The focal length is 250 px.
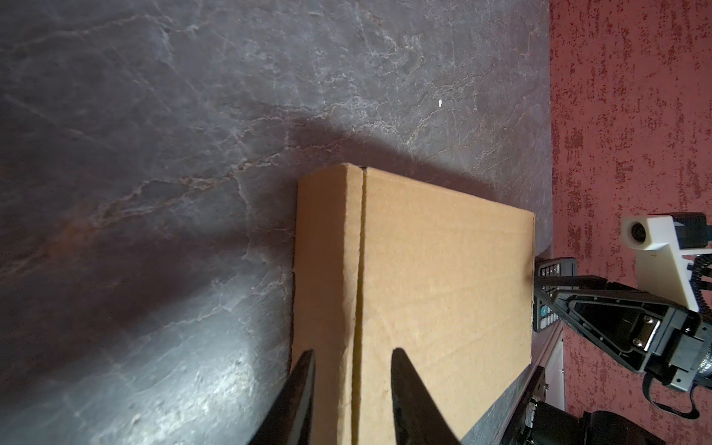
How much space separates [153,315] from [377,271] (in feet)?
0.32

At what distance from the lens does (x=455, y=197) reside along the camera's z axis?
167 mm

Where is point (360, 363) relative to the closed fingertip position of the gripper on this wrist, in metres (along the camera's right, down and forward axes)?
(0.004, 0.008, 0.016)

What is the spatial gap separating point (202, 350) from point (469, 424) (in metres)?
0.19

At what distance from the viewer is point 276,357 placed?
14.3cm

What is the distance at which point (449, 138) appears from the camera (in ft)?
0.87

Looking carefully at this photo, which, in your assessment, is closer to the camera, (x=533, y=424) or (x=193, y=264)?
(x=193, y=264)

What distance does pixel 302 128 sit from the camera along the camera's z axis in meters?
0.15

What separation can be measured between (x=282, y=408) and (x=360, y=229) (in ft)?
0.22

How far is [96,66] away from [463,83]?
0.996 ft

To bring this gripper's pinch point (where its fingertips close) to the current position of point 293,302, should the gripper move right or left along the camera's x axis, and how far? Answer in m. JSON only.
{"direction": "left", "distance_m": 0.034}

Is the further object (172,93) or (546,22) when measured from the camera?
(546,22)

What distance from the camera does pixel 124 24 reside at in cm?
9.9

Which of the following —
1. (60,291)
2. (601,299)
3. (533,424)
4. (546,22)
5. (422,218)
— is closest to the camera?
(60,291)

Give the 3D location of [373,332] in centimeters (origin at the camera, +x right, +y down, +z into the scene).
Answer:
(1.0, 4.8, 11.5)

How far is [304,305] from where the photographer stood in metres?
0.13

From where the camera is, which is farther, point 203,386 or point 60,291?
point 203,386

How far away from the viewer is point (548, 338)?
548 mm

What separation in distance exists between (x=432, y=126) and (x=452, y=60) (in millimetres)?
82

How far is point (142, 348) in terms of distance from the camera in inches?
4.09

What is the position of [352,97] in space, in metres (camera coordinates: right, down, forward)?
(-0.001, -0.081, 0.176)

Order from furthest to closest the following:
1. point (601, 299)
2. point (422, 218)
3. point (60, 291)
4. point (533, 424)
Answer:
point (533, 424)
point (601, 299)
point (422, 218)
point (60, 291)

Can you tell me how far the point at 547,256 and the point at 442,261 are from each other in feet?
1.71

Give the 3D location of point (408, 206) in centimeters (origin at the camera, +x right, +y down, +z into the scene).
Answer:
(3.0, -0.7, 13.4)

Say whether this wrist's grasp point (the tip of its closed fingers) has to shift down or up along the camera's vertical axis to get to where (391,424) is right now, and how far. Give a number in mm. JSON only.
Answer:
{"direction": "down", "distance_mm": 44}

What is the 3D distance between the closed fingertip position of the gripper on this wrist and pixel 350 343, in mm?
14

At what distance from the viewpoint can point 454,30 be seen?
26.7cm
